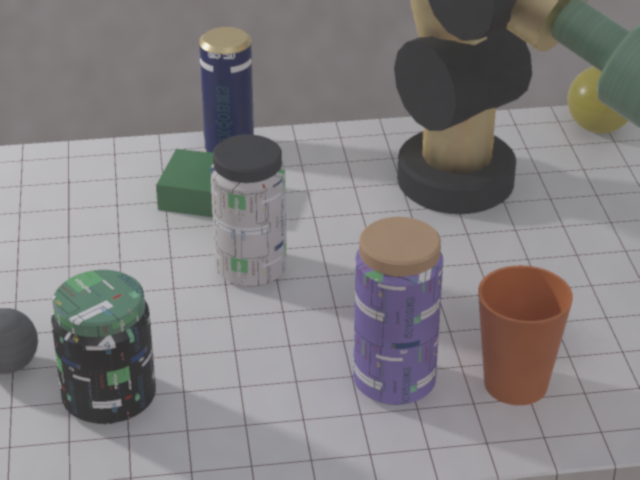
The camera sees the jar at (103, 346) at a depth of 1.2 metres.
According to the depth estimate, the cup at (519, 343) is 1.2 metres from the camera.
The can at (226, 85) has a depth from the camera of 1.5 metres.
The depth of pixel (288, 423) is 1.2 metres.
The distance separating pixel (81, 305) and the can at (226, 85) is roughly 0.4 metres.
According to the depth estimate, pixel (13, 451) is 1.2 metres from the camera.
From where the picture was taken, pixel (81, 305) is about 1.2 metres away.
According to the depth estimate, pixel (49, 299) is 1.4 metres from the camera.
